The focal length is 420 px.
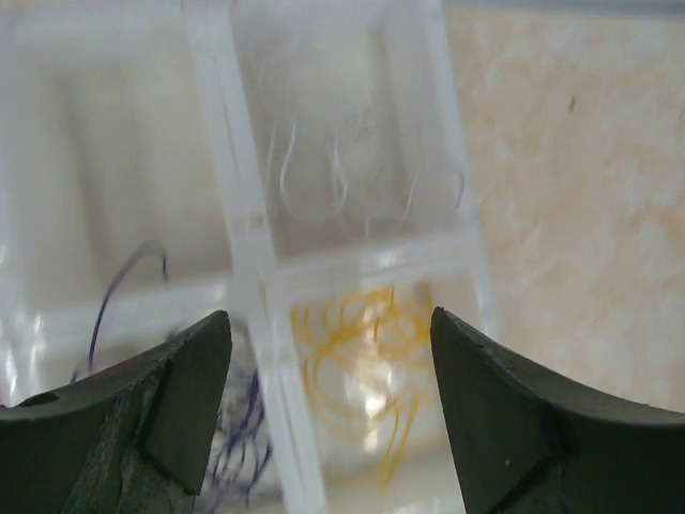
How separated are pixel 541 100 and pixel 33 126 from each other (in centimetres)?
33.7

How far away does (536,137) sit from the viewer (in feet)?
1.033

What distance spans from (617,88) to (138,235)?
0.372 m

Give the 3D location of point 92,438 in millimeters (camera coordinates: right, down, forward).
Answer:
(-37, 27, 62)

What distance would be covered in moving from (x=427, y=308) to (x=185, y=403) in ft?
0.708

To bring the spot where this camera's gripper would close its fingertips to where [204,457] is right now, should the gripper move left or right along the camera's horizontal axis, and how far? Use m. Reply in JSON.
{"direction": "left", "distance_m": 0.034}

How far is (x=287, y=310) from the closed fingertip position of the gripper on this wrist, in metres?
0.072

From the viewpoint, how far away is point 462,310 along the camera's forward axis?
241mm

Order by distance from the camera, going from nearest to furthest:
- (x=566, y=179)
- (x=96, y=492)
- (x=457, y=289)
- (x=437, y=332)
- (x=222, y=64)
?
1. (x=96, y=492)
2. (x=437, y=332)
3. (x=222, y=64)
4. (x=457, y=289)
5. (x=566, y=179)

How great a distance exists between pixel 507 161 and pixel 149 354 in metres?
0.289

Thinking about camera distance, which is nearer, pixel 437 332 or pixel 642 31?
pixel 437 332

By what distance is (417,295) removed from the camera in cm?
28.9

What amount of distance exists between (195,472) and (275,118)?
0.237 metres

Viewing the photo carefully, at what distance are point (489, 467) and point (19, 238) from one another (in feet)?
0.753

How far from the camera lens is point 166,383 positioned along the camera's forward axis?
88 millimetres

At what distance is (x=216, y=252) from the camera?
0.285 m

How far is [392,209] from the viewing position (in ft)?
0.984

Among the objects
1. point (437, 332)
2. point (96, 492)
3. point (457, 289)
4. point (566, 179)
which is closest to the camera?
point (96, 492)

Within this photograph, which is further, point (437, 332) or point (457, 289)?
point (457, 289)

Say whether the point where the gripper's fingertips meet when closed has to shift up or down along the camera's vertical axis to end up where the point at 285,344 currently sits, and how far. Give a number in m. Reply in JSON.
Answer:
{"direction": "down", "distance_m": 0.023}

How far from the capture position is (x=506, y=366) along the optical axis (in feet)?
0.306

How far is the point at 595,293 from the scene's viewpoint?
0.326m

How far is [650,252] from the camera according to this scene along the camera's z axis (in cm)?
33.1

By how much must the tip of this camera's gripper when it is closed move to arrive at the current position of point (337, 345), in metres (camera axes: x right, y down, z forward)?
(0.000, 0.039, 0.145)

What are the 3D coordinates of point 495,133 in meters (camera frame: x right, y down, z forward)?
(0.113, -0.095, 0.310)

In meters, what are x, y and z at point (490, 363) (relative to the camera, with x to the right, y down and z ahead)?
(0.034, 0.023, 0.095)

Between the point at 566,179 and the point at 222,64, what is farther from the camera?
the point at 566,179
